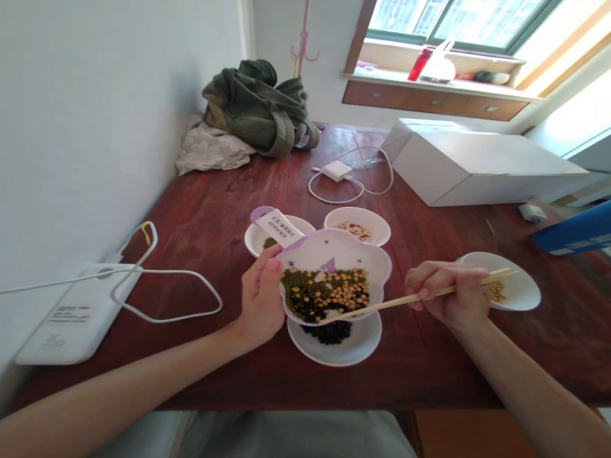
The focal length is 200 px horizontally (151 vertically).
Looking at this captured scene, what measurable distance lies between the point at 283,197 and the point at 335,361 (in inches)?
15.18

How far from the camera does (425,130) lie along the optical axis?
1.754 ft

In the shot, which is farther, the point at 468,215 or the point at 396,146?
the point at 396,146

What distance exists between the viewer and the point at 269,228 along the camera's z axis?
8.43 inches

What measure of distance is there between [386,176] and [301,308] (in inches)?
20.71

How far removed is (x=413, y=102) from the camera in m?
1.55

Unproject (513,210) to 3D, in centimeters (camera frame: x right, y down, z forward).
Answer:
(55.0, -6.7, 55.6)

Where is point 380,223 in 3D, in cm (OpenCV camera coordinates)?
(14.0, -1.4, 38.8)

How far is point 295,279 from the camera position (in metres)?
0.26

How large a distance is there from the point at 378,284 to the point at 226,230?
0.29 meters

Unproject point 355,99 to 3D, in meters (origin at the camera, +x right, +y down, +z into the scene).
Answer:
(0.378, -1.325, 1.531)

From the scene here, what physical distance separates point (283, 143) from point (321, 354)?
0.56 meters

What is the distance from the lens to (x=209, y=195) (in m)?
0.44

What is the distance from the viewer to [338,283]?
268mm

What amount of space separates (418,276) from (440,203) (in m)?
0.37

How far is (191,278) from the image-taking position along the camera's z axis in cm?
31.1

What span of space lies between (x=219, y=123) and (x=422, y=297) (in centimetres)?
62.4

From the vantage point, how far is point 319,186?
514 millimetres

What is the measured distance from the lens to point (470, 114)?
168.3 cm
